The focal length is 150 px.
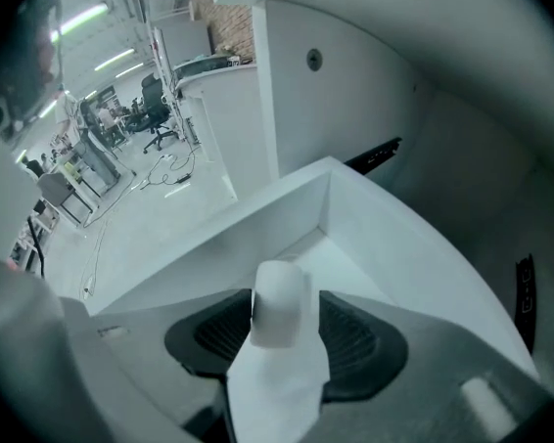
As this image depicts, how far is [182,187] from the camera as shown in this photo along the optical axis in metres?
1.223

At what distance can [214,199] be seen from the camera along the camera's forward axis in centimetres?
109.8

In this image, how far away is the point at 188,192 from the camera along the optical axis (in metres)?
1.181

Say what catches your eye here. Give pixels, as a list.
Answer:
- pulled-out desk drawer (362, 250)

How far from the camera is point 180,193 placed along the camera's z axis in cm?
118.8
